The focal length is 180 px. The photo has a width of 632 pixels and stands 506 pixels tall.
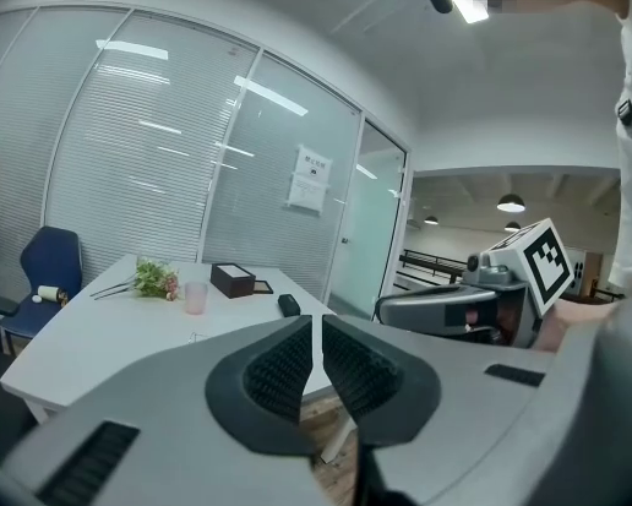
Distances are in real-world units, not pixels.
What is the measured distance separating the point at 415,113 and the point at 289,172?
2461 millimetres

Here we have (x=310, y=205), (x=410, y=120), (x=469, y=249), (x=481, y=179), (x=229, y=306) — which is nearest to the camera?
(x=229, y=306)

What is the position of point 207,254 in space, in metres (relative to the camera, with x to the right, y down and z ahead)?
(-0.702, 0.022, 1.108)

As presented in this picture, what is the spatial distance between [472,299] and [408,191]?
2.62 m

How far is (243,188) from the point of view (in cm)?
113.9

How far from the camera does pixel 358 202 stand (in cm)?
187.5

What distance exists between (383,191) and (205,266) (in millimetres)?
2037

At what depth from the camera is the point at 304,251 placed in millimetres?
1539

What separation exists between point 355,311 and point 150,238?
7.114ft

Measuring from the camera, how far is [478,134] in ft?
5.24

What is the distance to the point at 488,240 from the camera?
3.22 metres

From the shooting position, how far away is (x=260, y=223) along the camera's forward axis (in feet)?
4.16

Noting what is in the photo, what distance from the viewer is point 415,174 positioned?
2.40 m

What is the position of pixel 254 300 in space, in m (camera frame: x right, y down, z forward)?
(-0.272, 0.216, 0.798)

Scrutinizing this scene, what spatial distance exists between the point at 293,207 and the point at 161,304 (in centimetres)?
107.4

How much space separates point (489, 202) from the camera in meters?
3.06

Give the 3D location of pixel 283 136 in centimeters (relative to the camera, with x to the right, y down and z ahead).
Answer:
(-24.6, -85.9, 119.4)

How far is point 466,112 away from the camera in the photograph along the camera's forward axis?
65.65 inches

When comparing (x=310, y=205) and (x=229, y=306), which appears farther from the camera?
(x=310, y=205)

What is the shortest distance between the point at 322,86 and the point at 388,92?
1.16 meters

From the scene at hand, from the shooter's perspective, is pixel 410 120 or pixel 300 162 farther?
pixel 410 120

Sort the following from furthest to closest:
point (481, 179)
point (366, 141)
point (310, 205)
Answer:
point (481, 179), point (366, 141), point (310, 205)
